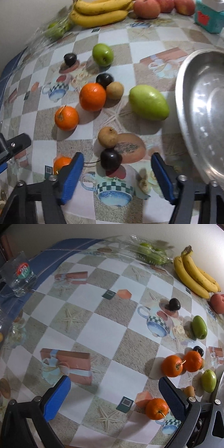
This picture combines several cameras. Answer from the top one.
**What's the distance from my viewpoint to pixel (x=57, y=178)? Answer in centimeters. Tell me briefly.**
Pixel (x=57, y=178) has a depth from the camera of 6.8 centimeters.

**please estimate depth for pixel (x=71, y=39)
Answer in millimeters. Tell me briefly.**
Pixel (x=71, y=39) sits 277 millimeters from the camera.

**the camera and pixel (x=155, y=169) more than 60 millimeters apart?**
yes

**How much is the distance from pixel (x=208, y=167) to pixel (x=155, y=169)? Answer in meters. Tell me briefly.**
From pixel (x=208, y=167) to pixel (x=155, y=169) it is 0.088 meters.

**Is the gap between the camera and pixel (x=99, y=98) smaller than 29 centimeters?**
yes

